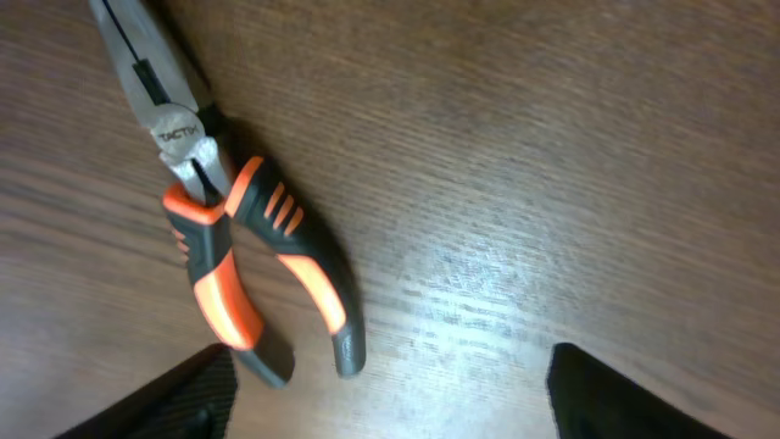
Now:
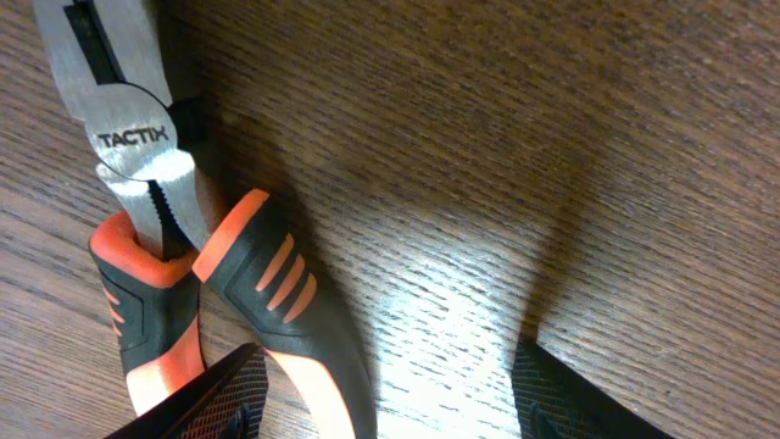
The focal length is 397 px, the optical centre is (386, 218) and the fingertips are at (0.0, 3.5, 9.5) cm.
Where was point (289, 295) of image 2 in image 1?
[285, 218]
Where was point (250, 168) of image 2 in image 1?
[250, 144]
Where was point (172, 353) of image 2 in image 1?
[220, 269]
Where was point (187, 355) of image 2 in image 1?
[229, 274]
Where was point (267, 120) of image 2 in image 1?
[255, 111]
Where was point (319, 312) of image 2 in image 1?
[307, 228]
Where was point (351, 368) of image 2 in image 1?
[335, 265]
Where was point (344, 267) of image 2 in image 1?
[323, 202]
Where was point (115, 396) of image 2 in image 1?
[187, 317]
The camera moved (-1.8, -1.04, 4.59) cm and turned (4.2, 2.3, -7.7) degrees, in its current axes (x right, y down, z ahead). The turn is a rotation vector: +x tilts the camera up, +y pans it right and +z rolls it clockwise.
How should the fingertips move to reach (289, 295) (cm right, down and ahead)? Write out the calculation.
Same point in image 1: (285, 218)
Lens distortion: small
Without the rotation = (285, 218) rotated by (-4.2, -2.3, 7.7) degrees = (267, 232)
Disparity in y = 232 - 295 = -63 px
Pixels from centre = 232 - 218 = 14 px
Depth = (focal length * move down - pixels from centre * move ahead) / disparity = (397 * (-1.04) - 14 * 4.59) / (-63) = (-412.88 - 64.26) / (-63) = -477.14 / (-63) = 7.6 cm
Right of the camera = (x - centre x) * depth / focal length = (289 - 386) * 7.6 / 397 = -1.9 cm
Down from the camera = (y - centre y) * depth / focal length = (295 - 218) * 7.6 / 397 = 1.5 cm
From the fingertips = (right, down, depth) - fingertips = (-1.9, 1.5, 7.6) - (0.0, 3.5, 9.5) = (-1.9, -2.0, -1.9) cm
Between the fingers? no
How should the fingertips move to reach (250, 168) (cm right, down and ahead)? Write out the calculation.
Same point in image 1: (250, 144)
Lens distortion: small
Without the rotation = (250, 144) rotated by (-4.2, -2.3, 7.7) degrees = (243, 154)
Disparity in y = 154 - 168 = -14 px
Pixels from centre = 154 - 218 = -64 px
Depth = (focal length * move down - pixels from centre * move ahead) / disparity = (397 * (-1.04) - (-64) * 4.59) / (-14) = (-412.88 - (-293.76)) / (-14) = -119.12 / (-14) = 8.5 cm
Right of the camera = (x - centre x) * depth / focal length = (250 - 386) * 8.5 / 397 = -2.9 cm
Down from the camera = (y - centre y) * depth / focal length = (168 - 218) * 8.5 / 397 = -1.1 cm
From the fingertips = (right, down, depth) - fingertips = (-2.9, -1.1, 8.5) - (0.0, 3.5, 9.5) = (-2.9, -4.6, -1.0) cm
Between the fingers? no
